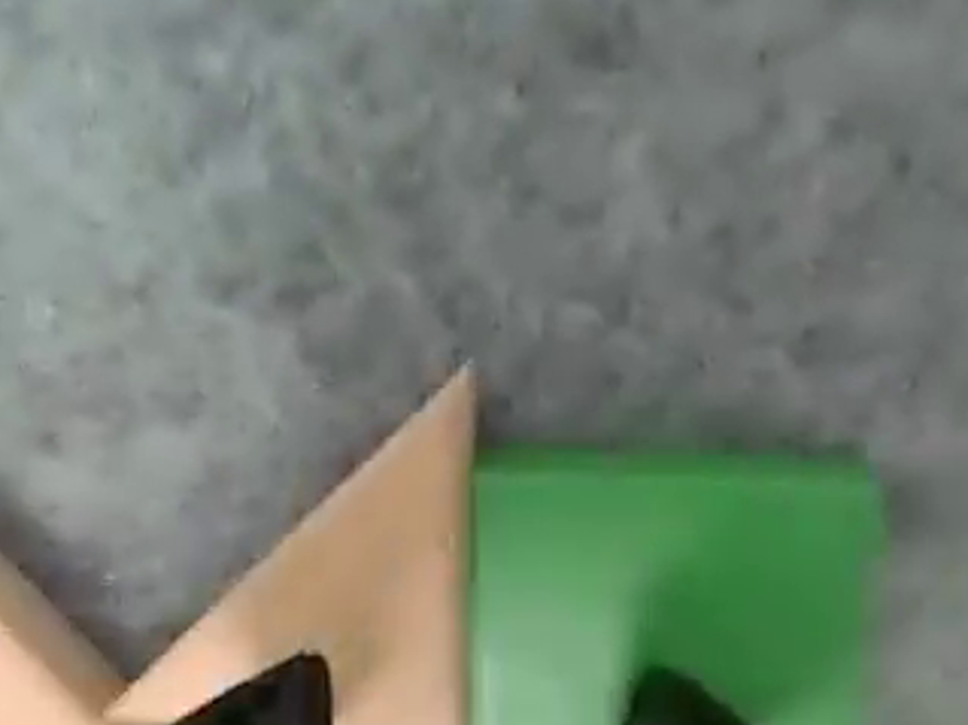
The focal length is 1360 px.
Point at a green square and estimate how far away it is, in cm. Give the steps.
Position in the image: (720, 568)
Edges: (470, 637), (862, 643)
Apparent span = sqrt((862 - 470)**2 + (643 - 637)**2) = 392 px
Physical span ~ 3.5 cm
Distance = focal length * physical span / apparent span = 1360 * 3.5 / 392 = 12.1 cm
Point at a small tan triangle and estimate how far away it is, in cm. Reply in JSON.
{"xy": [362, 590], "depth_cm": 12.8}
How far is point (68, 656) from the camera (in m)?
0.131
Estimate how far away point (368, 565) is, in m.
0.127
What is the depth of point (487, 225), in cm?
11.7
